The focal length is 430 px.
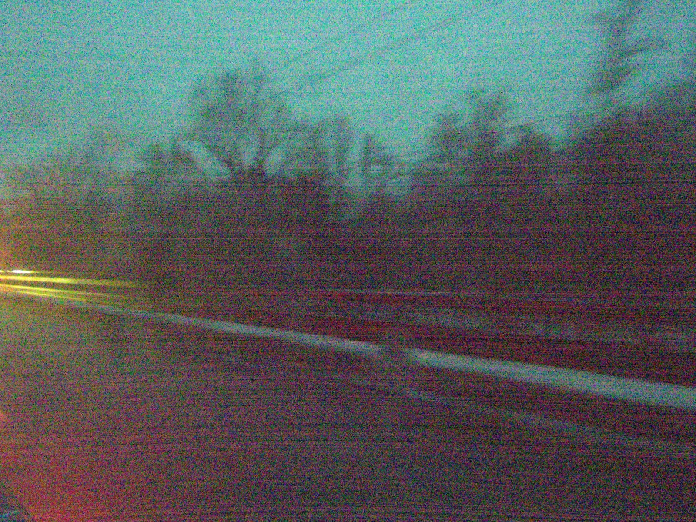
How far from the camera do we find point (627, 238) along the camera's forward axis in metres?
26.9

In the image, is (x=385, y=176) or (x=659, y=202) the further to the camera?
(x=385, y=176)

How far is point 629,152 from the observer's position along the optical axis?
2759cm

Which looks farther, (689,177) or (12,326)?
(689,177)

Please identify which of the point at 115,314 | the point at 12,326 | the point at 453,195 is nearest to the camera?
the point at 12,326

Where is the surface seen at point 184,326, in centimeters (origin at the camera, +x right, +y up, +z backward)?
(-415, -161, -1074)

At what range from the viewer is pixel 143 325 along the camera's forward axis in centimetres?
1071

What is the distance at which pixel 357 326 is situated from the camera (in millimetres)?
23683

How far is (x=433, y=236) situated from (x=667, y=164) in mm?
18835

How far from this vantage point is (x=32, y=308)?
14.6 meters

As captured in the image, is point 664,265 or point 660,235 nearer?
point 660,235

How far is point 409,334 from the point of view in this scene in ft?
61.9

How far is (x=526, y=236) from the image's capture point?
4235cm

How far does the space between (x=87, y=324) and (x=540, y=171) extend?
42.6 m

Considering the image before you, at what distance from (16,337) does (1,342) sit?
1.63 ft

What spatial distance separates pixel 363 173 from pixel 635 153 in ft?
90.5

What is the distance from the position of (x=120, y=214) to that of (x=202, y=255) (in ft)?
59.7

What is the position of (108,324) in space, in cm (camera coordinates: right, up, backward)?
(-606, -157, -1062)

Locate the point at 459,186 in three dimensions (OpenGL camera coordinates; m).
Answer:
(9.15, 5.99, -36.71)

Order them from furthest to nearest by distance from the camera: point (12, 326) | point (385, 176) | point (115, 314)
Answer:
point (385, 176), point (115, 314), point (12, 326)

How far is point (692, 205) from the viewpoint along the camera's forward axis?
29.9 m

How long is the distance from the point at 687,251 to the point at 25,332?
3234cm

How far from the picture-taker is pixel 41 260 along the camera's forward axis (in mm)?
65993
